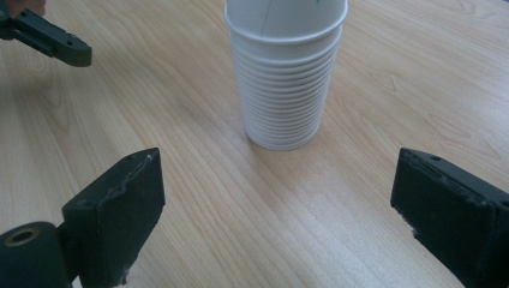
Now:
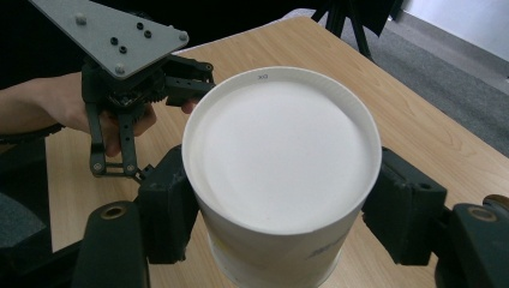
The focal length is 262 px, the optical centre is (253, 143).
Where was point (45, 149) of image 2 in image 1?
out of view
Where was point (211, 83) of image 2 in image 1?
out of view
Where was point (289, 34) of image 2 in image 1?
out of view
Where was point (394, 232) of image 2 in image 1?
on the gripper
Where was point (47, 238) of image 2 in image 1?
out of view
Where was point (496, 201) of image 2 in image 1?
out of view
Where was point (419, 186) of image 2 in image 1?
on the gripper
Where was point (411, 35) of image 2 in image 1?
out of view
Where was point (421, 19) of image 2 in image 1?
out of view
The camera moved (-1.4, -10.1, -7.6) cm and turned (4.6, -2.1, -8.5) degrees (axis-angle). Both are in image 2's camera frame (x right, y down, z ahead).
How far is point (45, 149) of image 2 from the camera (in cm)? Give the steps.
Same point in image 1: out of view, so can't triangulate
Depth: about 43.4 cm
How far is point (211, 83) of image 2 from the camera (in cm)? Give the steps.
Same point in image 1: out of view, so can't triangulate
Depth: about 25.7 cm
